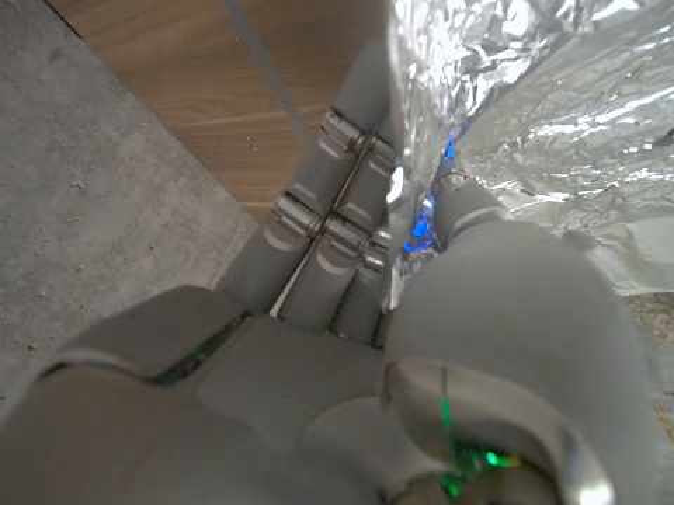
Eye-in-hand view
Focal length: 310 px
<question>What's the distance to pixel x=340, y=147 from the camera position?</question>
<answer>The depth is 10.4 cm.</answer>
<question>Does pixel x=315, y=42 or pixel x=113, y=46 sit farther from the camera?</question>
<answer>Pixel x=113, y=46.</answer>
<question>Which one is closer to the lens, pixel x=228, y=254 or pixel x=254, y=122, in this image?</question>
<answer>Pixel x=254, y=122 is in front.</answer>
<question>Straight-line distance, pixel x=254, y=122 to pixel x=113, y=46?</question>
<answer>I get 17.0 cm.</answer>
<question>Tell me the distance from the viewpoint to pixel x=214, y=239.</question>
<answer>It's roughly 60.8 cm from the lens.</answer>
